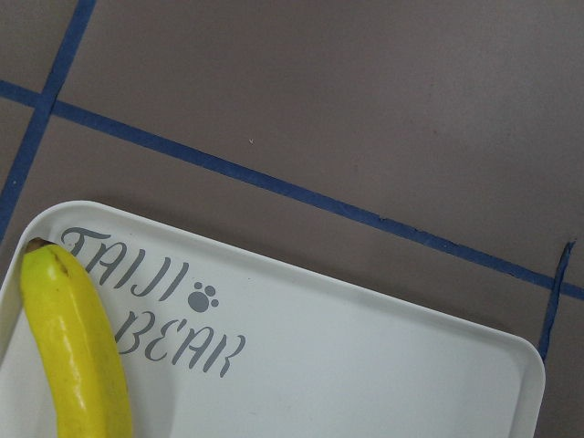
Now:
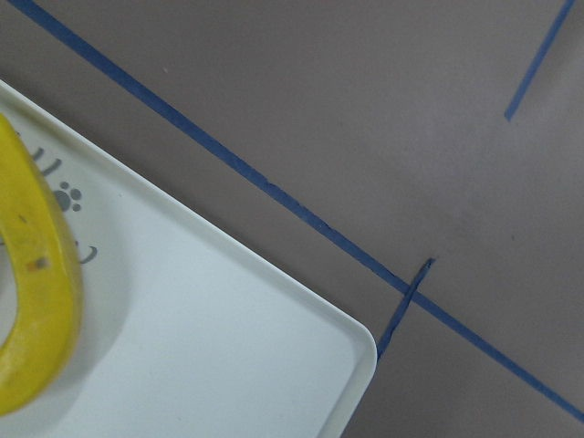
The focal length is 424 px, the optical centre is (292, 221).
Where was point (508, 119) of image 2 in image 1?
out of view
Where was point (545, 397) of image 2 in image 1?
out of view
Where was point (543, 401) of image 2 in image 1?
out of view
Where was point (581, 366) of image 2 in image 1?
out of view
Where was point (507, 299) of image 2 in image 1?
out of view
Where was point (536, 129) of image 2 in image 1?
out of view
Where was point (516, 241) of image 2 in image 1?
out of view
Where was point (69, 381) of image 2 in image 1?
out of view
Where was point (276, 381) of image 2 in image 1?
out of view
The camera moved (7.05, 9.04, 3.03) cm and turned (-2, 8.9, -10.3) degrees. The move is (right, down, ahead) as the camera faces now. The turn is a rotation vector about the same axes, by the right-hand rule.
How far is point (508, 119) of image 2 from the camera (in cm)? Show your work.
Match in image 1: out of view, so can't triangulate
Estimated depth ≈ 39.5 cm
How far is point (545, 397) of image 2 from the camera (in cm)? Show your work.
Match in image 1: out of view, so can't triangulate
Estimated depth ≈ 43.2 cm
